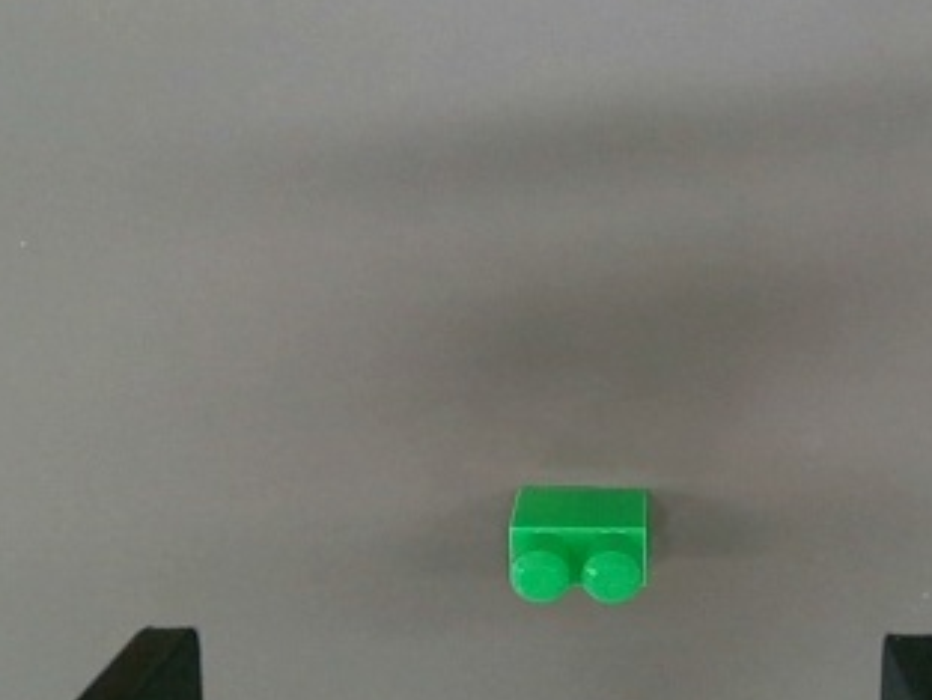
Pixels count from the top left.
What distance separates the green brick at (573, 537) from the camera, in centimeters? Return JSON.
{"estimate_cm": 51.7}

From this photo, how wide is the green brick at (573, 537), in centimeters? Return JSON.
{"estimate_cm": 6.1}

